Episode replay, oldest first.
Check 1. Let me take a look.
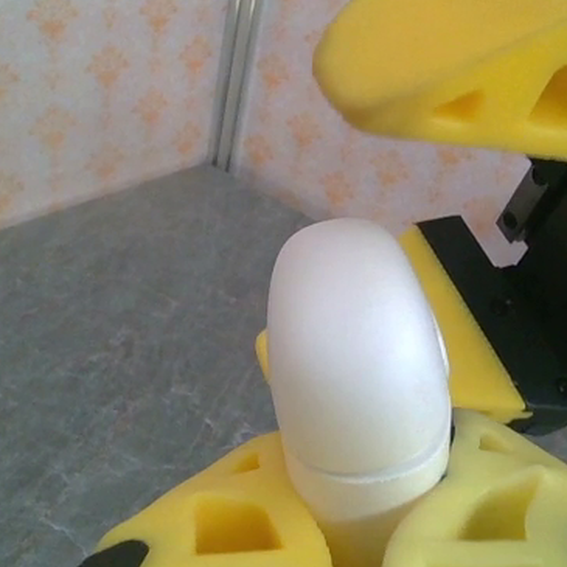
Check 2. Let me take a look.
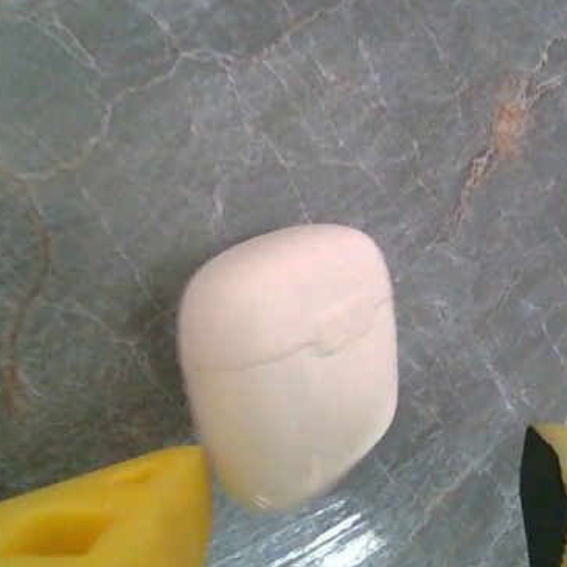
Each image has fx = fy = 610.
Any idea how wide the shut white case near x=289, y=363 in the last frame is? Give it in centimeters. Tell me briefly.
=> Somewhere near 3.5 cm.
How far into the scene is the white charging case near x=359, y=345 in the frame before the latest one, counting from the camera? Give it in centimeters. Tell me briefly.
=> Around 6.7 cm.
